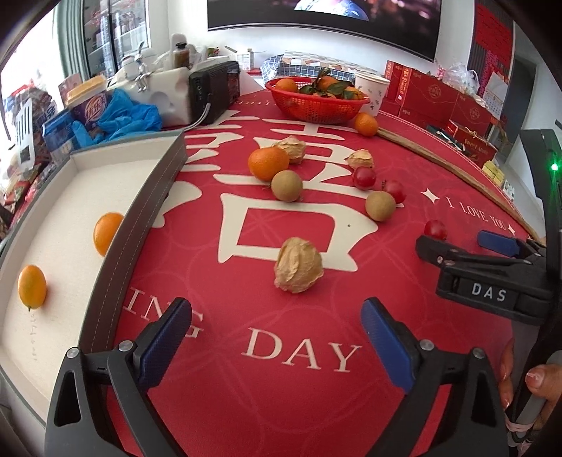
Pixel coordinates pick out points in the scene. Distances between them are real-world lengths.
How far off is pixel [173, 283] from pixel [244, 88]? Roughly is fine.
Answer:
17 in
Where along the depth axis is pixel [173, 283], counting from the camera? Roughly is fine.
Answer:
5 in
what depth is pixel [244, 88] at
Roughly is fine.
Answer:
15 in
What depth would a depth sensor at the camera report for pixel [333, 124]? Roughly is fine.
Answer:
12 in
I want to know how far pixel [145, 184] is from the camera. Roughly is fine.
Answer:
5 in
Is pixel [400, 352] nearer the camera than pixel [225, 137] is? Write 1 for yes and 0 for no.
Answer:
1
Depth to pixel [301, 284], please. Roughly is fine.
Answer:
5 in
